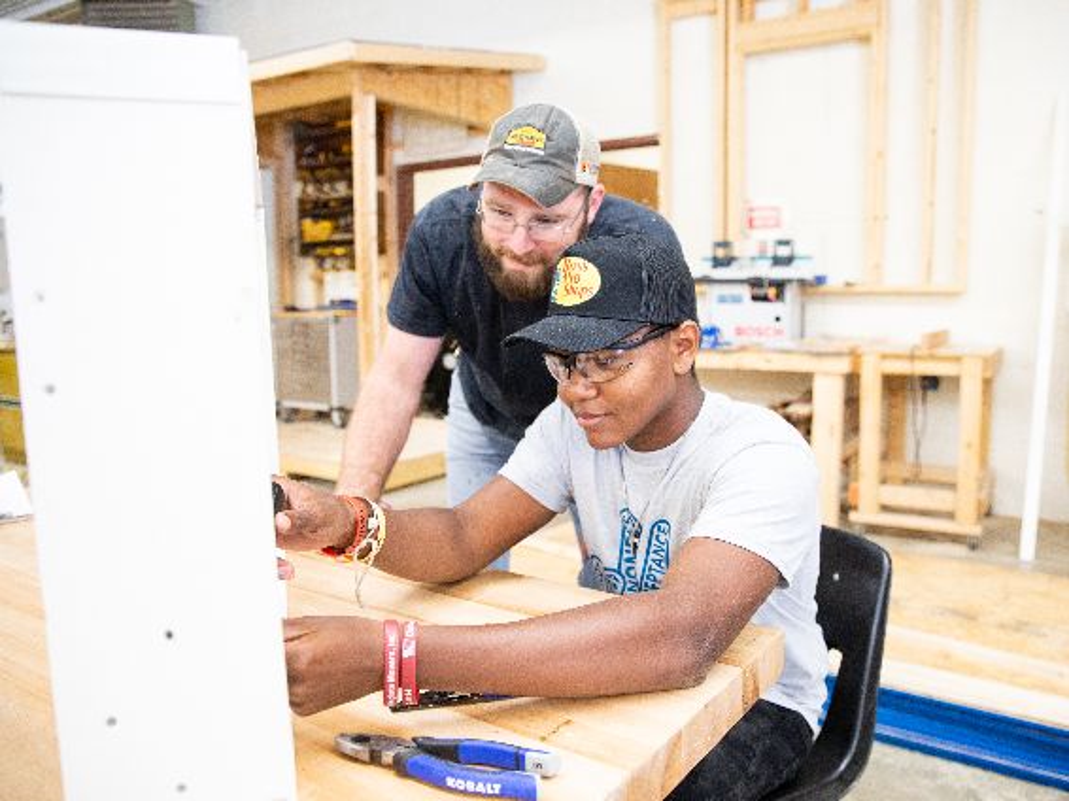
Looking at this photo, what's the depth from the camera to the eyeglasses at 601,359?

1.63m.

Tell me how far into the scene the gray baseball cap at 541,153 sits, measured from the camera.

1.96m.

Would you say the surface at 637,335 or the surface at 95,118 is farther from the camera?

The surface at 637,335.

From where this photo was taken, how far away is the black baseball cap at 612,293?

1.61m.

